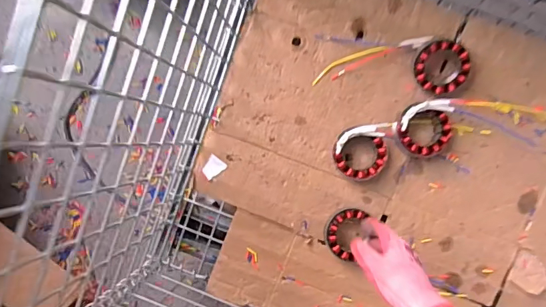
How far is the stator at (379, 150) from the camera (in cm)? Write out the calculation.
Endpoints: (332, 153), (388, 153)
Actual size ≈ 9.2 cm
Size in the image = 388 − 332 = 56 px
Focal length ≈ 440 px
Distance = focal length × actual size ÷ size in the image = 440 × 9.2 ÷ 56 = 72.3 cm
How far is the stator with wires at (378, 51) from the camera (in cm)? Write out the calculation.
Endpoints: (316, 38), (467, 50)
Actual size ≈ 24.2 cm
Size in the image = √((467 − 316)² + (50 − 38)²) = 151 px
Distance = focal length × actual size ÷ size in the image = 440 × 24.2 ÷ 151 = 70.5 cm
